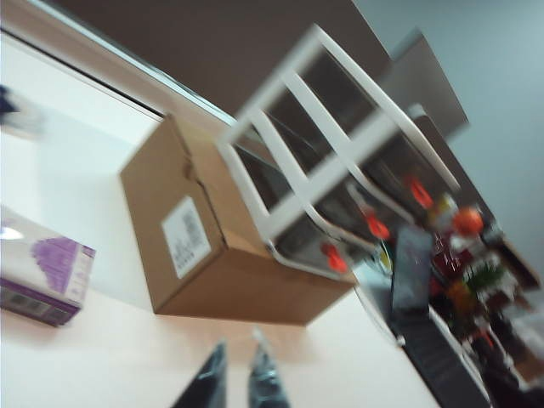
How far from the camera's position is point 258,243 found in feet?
1.103

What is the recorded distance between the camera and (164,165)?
366 mm

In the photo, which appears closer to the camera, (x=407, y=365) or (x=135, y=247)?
(x=135, y=247)

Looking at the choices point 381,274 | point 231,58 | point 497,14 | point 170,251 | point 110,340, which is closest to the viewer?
point 110,340

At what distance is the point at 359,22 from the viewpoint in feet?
2.516

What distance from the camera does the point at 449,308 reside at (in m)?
1.107

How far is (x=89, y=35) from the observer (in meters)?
0.595

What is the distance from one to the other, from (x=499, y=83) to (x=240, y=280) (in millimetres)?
1985

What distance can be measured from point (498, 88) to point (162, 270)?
2.020 metres

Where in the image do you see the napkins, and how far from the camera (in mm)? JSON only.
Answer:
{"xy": [42, 275], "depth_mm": 230}

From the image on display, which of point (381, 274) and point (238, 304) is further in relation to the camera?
point (381, 274)

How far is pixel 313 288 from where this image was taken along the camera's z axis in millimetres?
424

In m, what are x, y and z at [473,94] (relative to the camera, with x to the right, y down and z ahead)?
(0.957, -0.543, 1.910)

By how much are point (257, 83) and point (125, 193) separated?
1.545 feet

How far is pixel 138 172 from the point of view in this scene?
1.275ft

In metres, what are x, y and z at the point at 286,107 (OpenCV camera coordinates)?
(0.007, -0.098, 0.387)

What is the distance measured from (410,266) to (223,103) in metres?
0.526

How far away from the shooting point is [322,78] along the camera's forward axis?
367mm
